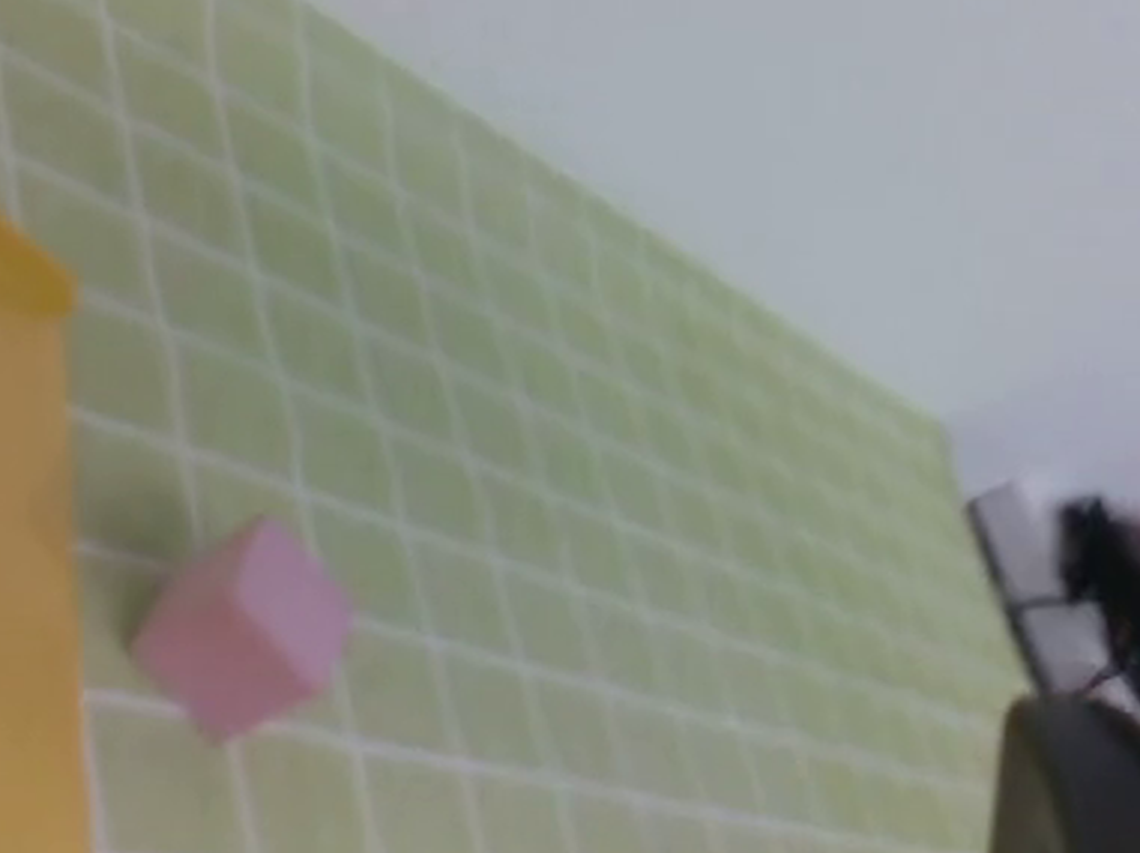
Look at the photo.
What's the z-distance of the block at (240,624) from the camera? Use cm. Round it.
43
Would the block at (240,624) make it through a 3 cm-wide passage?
No
